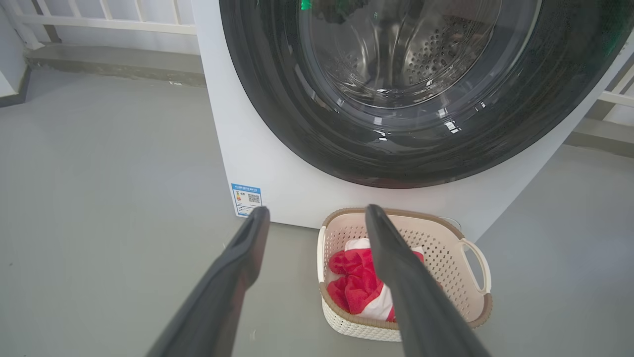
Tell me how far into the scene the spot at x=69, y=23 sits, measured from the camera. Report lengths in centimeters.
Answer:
Seen from the camera, the spot at x=69, y=23 lies at a depth of 109.7 cm.
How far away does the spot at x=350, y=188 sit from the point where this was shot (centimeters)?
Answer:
The camera sees the spot at x=350, y=188 at a depth of 49.3 cm.
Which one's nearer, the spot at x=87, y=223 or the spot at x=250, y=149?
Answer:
Of the spot at x=87, y=223 and the spot at x=250, y=149, the camera is closer to the spot at x=250, y=149.
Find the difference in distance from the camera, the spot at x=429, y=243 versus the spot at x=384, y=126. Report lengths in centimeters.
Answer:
With the spot at x=384, y=126 set to zero depth, the spot at x=429, y=243 sits at 11.8 cm.
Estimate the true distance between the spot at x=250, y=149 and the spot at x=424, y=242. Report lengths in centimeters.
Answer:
The distance from the spot at x=250, y=149 to the spot at x=424, y=242 is 41.2 cm.
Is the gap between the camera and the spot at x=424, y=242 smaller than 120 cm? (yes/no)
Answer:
yes
